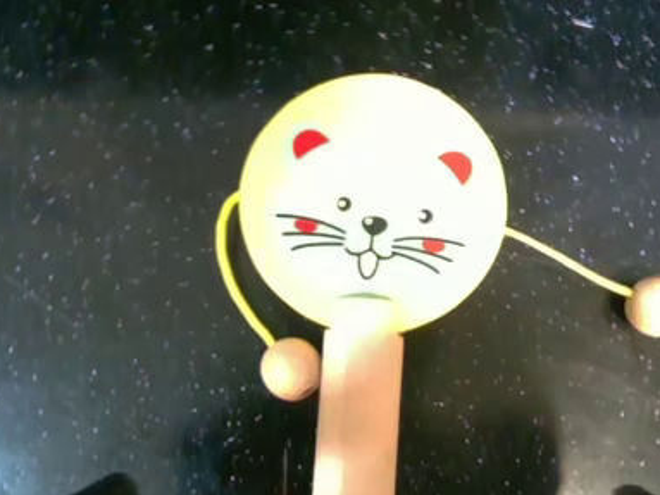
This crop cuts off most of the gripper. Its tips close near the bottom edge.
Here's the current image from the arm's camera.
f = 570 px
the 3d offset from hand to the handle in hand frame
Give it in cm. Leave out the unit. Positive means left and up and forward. [0.4, 0.1, 0.0]
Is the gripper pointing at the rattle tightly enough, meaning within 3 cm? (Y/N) N
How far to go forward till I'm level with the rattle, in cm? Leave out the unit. 2.3
